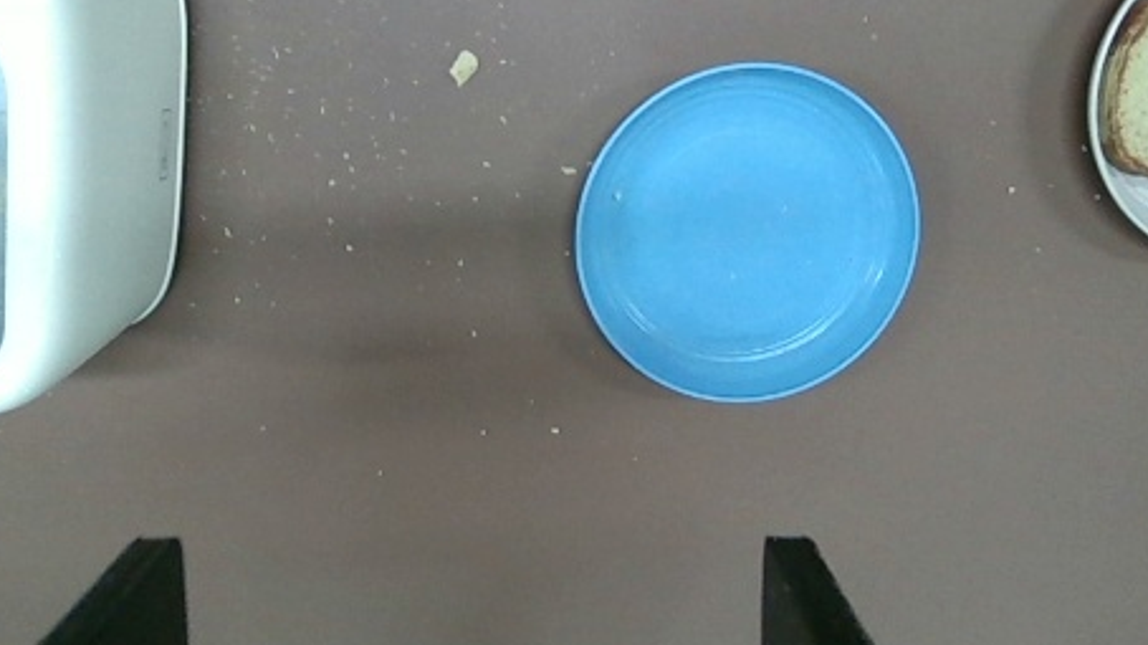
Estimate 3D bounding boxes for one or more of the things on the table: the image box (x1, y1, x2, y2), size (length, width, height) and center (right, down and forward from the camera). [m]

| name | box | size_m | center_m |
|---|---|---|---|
| blue plate | [577, 63, 920, 402] | [0.194, 0.192, 0.017] | [0.101, -0.051, 0.575] |

